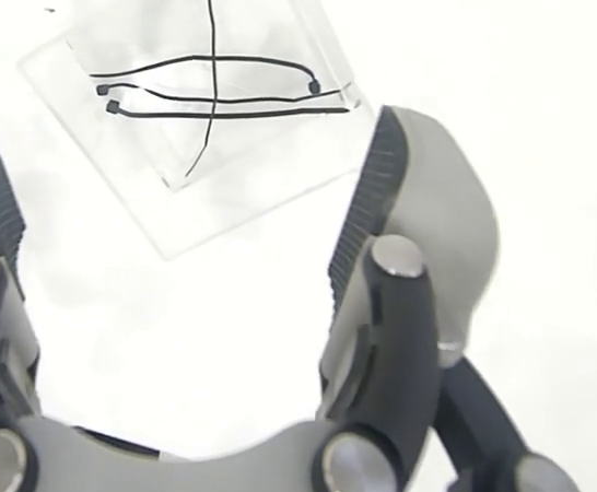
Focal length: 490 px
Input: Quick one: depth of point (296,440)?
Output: around 7.0 centimeters
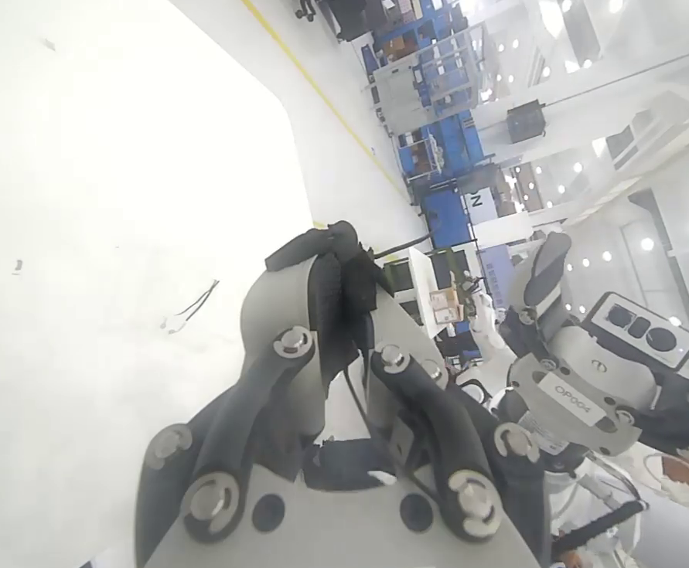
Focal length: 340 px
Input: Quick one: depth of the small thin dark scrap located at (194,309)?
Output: around 38.8 centimeters
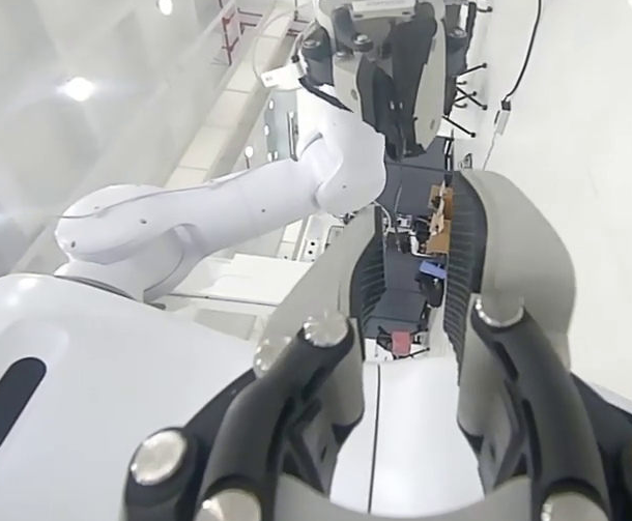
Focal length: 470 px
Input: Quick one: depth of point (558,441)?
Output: around 6.5 centimeters
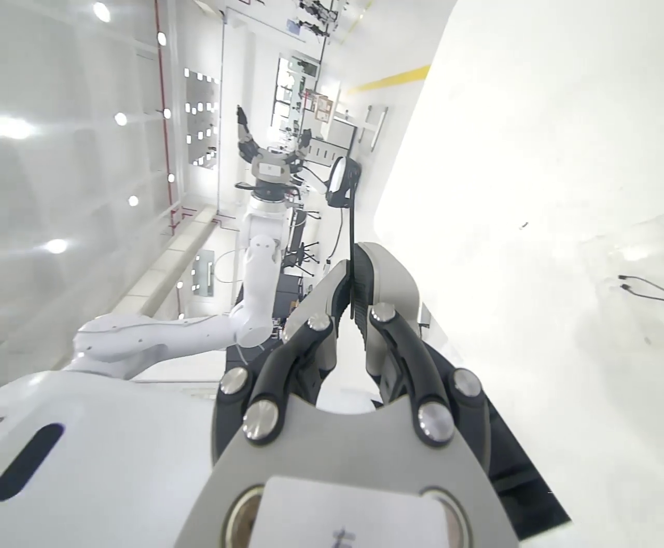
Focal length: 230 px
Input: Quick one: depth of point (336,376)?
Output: around 261.4 centimeters
